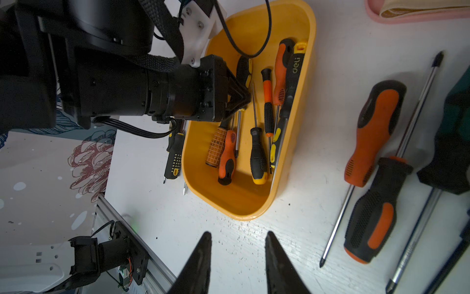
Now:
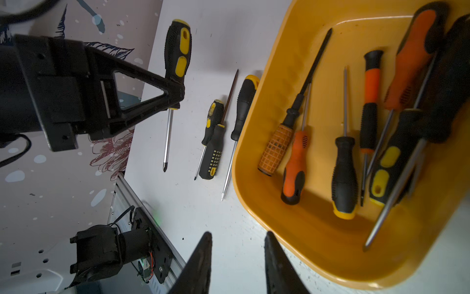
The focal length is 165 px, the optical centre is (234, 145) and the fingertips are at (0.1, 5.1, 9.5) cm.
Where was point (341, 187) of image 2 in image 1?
[254, 161]
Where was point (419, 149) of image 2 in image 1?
[286, 125]
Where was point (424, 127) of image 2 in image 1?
[287, 112]
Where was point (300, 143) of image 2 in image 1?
[229, 139]
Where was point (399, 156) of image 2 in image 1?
[280, 133]
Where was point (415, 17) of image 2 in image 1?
[279, 47]
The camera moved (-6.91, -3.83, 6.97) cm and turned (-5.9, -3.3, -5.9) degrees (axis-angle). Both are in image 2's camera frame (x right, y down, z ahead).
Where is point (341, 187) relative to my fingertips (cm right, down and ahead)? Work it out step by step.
Same point in image 1: (254, 161)
Lens distortion: small
Corrected for the turn = (254, 161) rotated by (5.9, 3.3, 5.9) degrees = (263, 147)
Parallax in x = 263 − 341 = -78 px
Pixels from centre = 263 − 234 = 29 px
Depth = (focal length × move right − pixels from centre × move ahead) / parallax = (165 × (-6.91) − 29 × 6.97) / (-78) = (-1140.15 − 202.13) / (-78) = -1342.28 / (-78) = 17.2 cm
Right of the camera ≈ 11.1 cm
Down from the camera ≈ 4.0 cm
Offset = (right, down, depth) − fingertips = (11.1, 4.0, 17.2) − (0.1, 5.1, 9.5) = (11.0, -1.1, 7.7) cm
Between the fingers? no
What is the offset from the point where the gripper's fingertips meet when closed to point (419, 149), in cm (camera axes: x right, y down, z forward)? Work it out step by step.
Same point in image 1: (286, 125)
Lens distortion: small
Corrected for the turn = (286, 125) rotated by (5.9, 3.3, 5.9) degrees = (300, 113)
Parallax in x = 300 − 419 = -119 px
Pixels from centre = 300 − 234 = 66 px
Depth = (focal length × move right − pixels from centre × move ahead) / parallax = (165 × (-6.91) − 66 × 6.97) / (-119) = (-1140.15 − 460.02) / (-119) = -1600.17 / (-119) = 13.4 cm
Right of the camera = (x − centre x) × depth / focal length = (419 − 234) × 13.4 / 165 = 15.0 cm
Down from the camera = (y − centre y) × depth / focal length = (149 − 145) × 13.4 / 165 = 0.3 cm
Offset = (right, down, depth) − fingertips = (15.0, 0.3, 13.4) − (0.1, 5.1, 9.5) = (14.9, -4.8, 3.9) cm
Between the fingers? no
